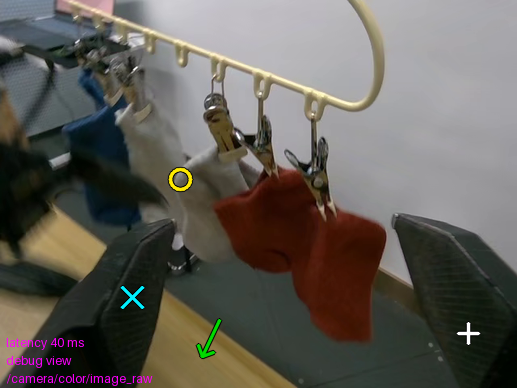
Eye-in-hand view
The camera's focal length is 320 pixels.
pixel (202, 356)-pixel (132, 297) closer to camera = pixel (132, 297)
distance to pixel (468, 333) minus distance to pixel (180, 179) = -22.9 cm
